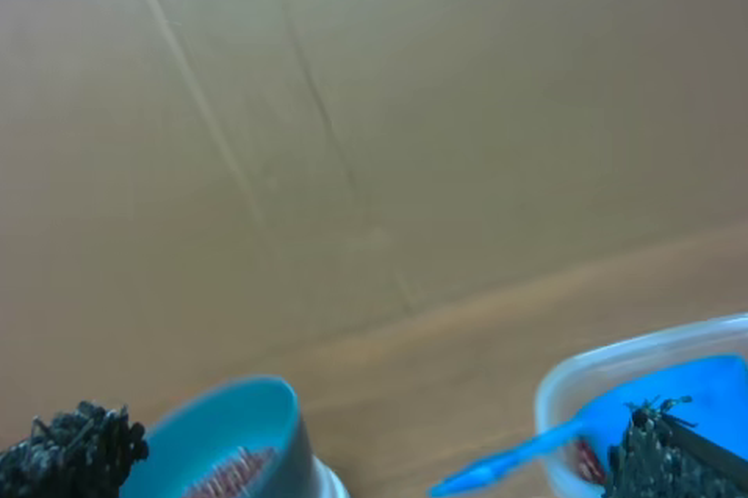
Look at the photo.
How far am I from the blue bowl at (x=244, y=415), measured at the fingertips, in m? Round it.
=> About 0.36 m straight-line.
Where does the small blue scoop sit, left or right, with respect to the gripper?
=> Right, judging by the image.
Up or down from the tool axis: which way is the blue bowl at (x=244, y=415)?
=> Move down.
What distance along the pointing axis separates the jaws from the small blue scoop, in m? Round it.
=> About 0.10 m along the axis.
